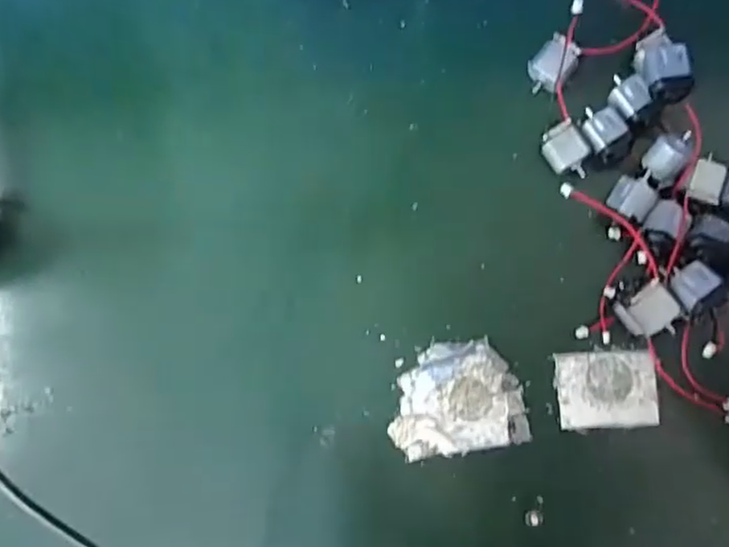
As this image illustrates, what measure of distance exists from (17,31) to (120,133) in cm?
8.4

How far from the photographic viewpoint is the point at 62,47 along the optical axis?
1.230 feet

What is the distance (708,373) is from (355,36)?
24.6 cm

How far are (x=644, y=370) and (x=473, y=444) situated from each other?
90mm

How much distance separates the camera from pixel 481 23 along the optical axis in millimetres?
328

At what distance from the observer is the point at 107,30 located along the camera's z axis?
14.56 inches

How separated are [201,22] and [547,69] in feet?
0.614

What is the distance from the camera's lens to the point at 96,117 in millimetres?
371

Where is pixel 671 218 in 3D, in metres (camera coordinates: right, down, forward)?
(0.140, -0.025, 0.281)

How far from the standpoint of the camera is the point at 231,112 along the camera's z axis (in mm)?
355

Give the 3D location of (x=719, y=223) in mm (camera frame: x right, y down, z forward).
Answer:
(163, -23, 280)

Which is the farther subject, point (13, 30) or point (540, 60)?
point (13, 30)

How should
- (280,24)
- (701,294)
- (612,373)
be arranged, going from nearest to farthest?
(701,294)
(612,373)
(280,24)

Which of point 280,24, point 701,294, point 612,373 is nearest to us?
point 701,294

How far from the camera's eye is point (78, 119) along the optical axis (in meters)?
0.373

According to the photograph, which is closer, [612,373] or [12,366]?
[612,373]

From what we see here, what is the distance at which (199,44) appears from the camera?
0.359 metres

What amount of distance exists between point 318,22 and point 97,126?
0.447 feet

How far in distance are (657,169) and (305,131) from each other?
17.8 cm

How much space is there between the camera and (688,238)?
0.918ft

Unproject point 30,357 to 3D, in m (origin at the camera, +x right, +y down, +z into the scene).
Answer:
(-0.185, 0.048, 0.367)

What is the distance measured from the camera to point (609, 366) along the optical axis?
0.969 feet

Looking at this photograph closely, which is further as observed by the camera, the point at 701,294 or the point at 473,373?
the point at 473,373
